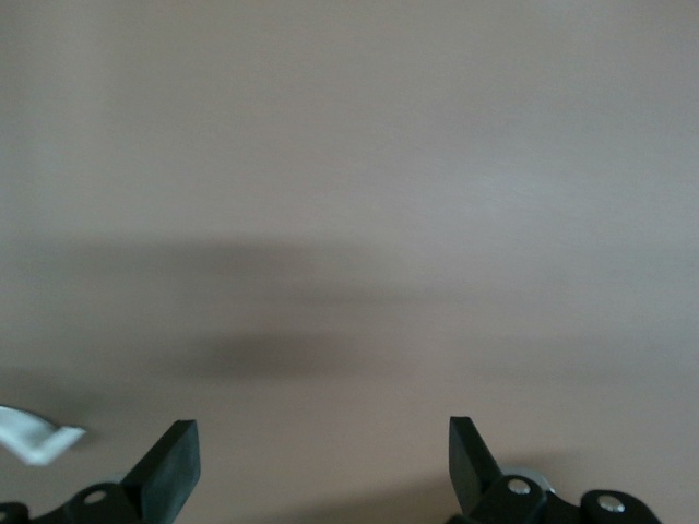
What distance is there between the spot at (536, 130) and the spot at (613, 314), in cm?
16.6
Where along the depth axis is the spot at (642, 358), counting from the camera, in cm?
35.7
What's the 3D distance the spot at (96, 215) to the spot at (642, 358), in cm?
46.5
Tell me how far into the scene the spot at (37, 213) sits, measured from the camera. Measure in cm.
33.0
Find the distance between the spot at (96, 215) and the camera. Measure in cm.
33.1
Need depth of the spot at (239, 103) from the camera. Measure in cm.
32.4
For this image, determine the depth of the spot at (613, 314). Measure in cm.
35.2
